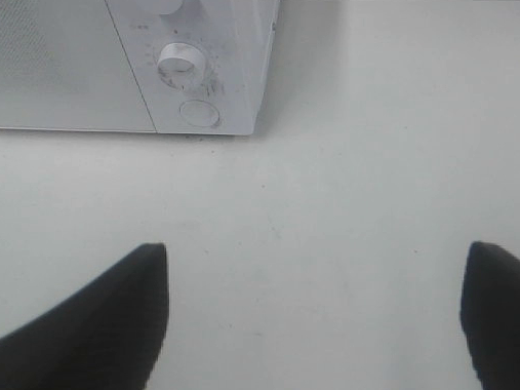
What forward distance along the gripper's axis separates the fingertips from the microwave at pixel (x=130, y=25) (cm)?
29.5
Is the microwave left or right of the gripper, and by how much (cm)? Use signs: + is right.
-13.4
